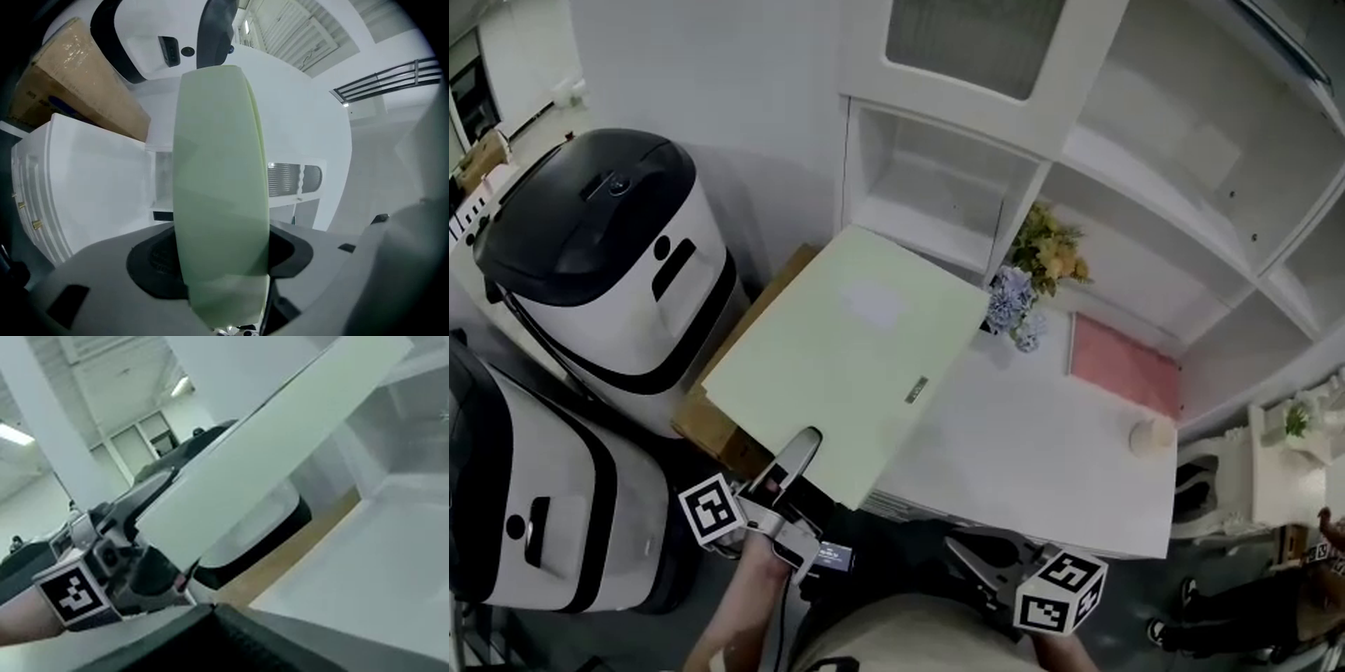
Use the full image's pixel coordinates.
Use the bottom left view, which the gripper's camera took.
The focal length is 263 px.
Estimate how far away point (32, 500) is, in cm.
375.6
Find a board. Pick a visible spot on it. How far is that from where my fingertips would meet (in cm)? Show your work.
Where the fingertips would meet: at (198, 603), depth ≈ 10.7 cm
Board: at (268, 444), depth ≈ 22.0 cm
Ahead = object depth − fingertip depth = 22.0 − 10.7 = 11.3 cm
Right of the fingertips ≈ 5.3 cm
Down from the fingertips ≈ -8.2 cm
Total distance = √(ahead² + right² + down²) = √(11.3² + 5.3² + (-8.2)²) = 14.9 cm
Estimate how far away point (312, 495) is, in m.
1.12
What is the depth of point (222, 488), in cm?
21.7
